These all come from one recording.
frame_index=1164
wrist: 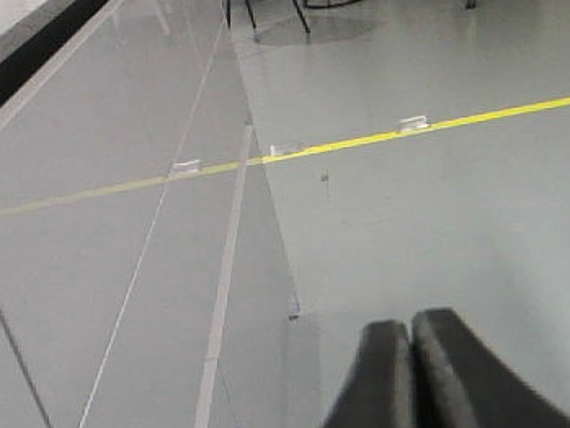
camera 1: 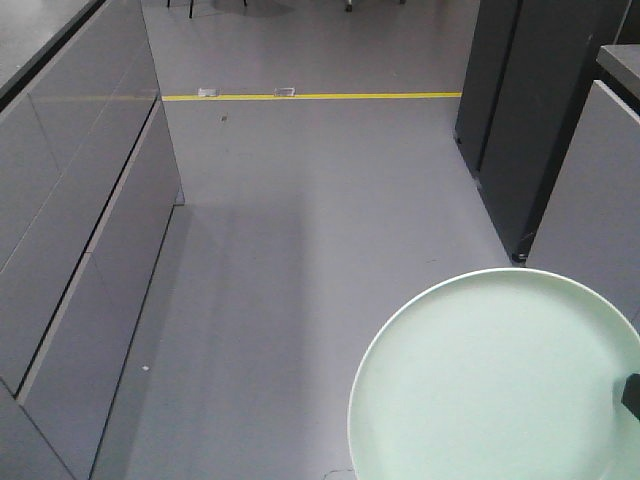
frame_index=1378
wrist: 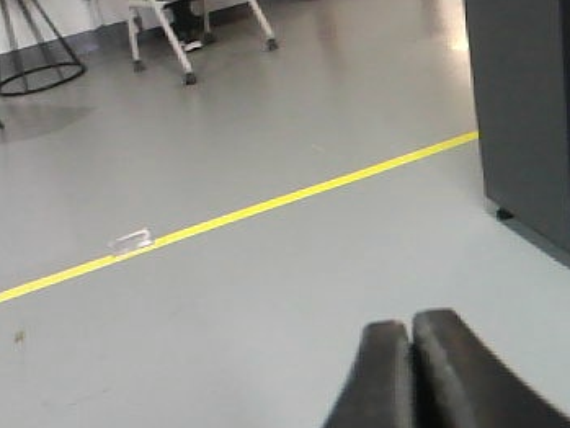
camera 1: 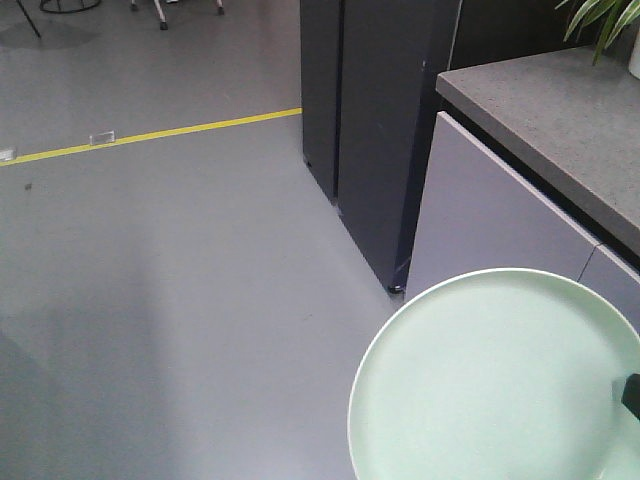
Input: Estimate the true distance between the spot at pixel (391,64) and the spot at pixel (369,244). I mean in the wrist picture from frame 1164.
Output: About 1.50 m
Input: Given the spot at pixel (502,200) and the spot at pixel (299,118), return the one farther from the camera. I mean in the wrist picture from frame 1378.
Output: The spot at pixel (299,118)
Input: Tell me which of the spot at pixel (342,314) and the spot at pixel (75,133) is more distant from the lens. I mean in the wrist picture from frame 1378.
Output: The spot at pixel (75,133)
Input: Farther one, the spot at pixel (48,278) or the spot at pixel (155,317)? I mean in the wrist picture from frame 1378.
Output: The spot at pixel (48,278)
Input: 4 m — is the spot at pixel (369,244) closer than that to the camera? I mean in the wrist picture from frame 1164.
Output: Yes
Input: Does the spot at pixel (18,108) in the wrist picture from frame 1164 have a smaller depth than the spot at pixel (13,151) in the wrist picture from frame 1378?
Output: Yes
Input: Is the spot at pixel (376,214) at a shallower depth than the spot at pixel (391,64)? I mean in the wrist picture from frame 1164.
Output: Yes
